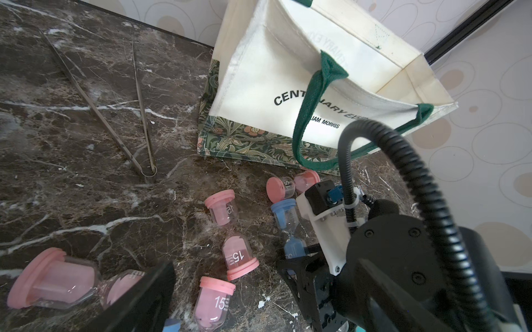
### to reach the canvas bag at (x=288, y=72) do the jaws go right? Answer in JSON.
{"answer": true}

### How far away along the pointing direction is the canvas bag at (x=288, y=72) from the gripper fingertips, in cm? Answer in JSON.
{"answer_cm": 17.1}

